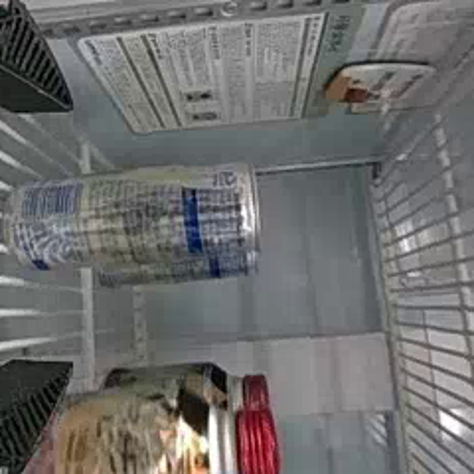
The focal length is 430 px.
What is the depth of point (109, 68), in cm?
26.5
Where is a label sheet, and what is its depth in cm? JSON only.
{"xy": [210, 79], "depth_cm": 28.9}
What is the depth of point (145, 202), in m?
0.22
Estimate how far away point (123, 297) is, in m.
0.47
